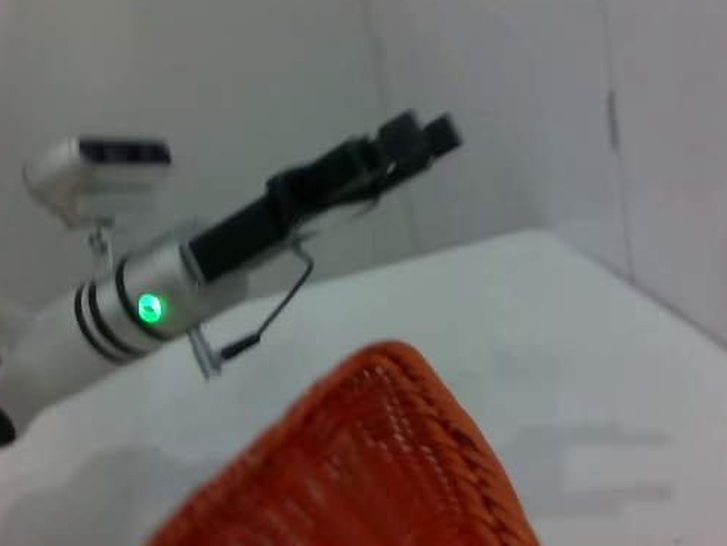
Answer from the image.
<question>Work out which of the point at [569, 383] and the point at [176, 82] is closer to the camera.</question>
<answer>The point at [569, 383]</answer>
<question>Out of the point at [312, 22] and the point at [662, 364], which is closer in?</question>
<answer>The point at [662, 364]</answer>
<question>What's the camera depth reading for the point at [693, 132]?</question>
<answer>60 centimeters</answer>
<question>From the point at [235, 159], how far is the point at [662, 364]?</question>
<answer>87 centimeters</answer>
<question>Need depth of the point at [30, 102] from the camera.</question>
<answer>123 centimeters</answer>
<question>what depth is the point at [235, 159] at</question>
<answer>136 centimeters</answer>
